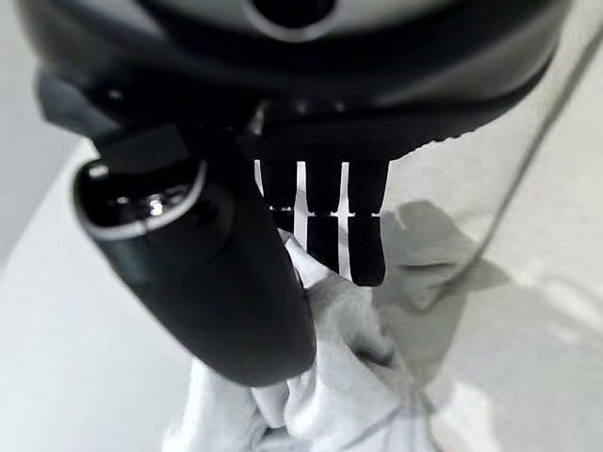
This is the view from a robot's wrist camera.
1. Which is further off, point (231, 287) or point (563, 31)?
Point (563, 31).
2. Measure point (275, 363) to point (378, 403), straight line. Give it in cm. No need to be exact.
5 cm.
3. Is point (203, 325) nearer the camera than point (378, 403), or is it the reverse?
Point (203, 325).
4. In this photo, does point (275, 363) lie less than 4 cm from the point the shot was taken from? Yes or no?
No.
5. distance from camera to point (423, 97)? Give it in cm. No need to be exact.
6 cm.
